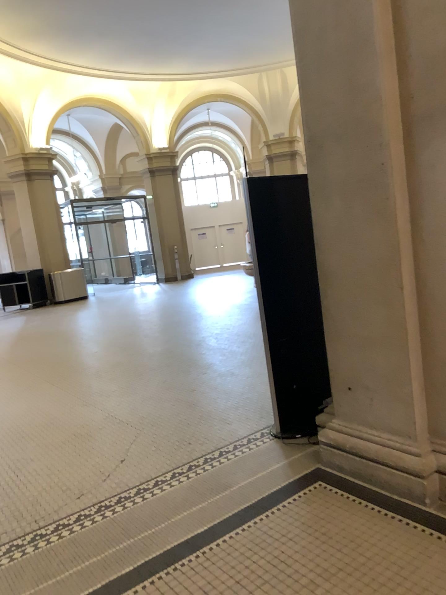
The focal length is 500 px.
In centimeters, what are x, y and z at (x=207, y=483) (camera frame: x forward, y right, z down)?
(299, -10, 113)

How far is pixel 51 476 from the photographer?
132 inches

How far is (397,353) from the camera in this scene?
2.53 m

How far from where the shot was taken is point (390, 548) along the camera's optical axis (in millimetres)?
2193

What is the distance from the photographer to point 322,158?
2.69m

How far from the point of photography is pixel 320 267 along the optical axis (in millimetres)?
2809

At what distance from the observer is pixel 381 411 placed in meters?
2.68

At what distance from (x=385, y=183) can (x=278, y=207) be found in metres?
1.09

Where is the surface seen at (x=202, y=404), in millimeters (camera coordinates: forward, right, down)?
(4387, -193, 960)

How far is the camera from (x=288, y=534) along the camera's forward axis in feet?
7.81

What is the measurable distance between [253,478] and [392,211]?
1.73m

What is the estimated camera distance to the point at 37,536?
2643 mm

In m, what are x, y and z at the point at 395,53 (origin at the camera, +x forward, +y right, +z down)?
(2.37, 0.82, -1.16)

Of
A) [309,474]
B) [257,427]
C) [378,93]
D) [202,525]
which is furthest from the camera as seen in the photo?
[257,427]

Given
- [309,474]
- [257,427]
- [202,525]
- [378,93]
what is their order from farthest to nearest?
[257,427] → [309,474] → [202,525] → [378,93]

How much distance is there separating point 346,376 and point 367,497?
0.64 m

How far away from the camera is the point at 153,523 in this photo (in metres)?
2.64

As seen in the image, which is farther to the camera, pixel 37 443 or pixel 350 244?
pixel 37 443

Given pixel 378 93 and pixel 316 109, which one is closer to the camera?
pixel 378 93

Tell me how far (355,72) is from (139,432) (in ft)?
9.68

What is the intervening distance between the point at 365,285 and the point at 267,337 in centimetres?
96

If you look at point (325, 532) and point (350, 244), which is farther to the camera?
point (350, 244)

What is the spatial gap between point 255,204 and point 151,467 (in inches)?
74.5
